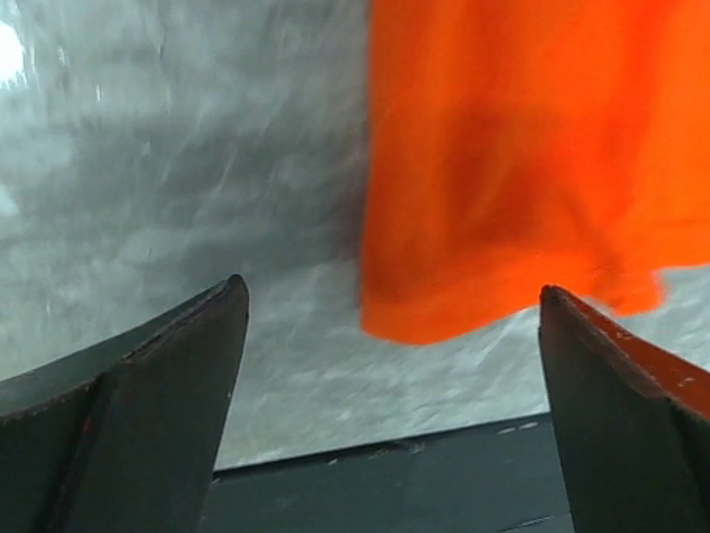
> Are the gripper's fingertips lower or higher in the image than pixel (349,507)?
Higher.
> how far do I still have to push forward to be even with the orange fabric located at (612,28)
Approximately 0.078 meters.
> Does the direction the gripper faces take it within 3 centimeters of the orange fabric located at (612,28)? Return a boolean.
False
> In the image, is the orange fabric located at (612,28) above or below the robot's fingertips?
Above.
